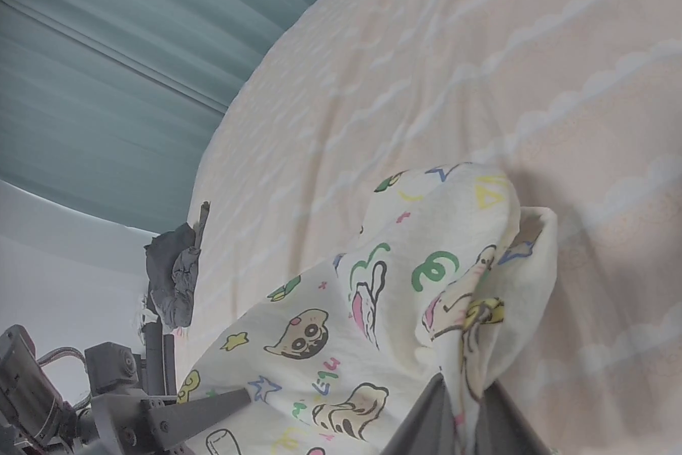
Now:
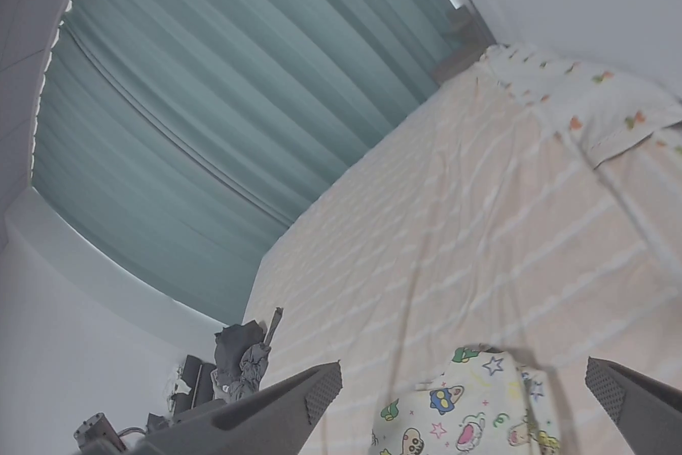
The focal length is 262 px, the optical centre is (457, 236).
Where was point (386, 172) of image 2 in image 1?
[323, 15]
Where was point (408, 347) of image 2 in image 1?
[316, 214]
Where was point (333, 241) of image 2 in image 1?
[258, 108]
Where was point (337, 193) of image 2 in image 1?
[271, 58]
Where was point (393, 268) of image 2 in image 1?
[310, 110]
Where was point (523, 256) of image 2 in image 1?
[506, 34]
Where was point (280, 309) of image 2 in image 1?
[207, 203]
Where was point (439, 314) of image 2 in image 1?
[360, 153]
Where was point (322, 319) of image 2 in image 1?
[237, 201]
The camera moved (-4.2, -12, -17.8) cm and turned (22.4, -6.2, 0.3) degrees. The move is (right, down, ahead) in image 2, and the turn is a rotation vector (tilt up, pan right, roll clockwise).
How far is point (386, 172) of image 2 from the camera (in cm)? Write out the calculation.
In image 1: (323, 15)
Lens distortion: too large to triangulate
Estimated depth ≈ 99.1 cm
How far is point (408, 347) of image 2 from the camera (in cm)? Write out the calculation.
In image 1: (316, 214)
Lens distortion: too large to triangulate
Estimated depth ≈ 46.6 cm
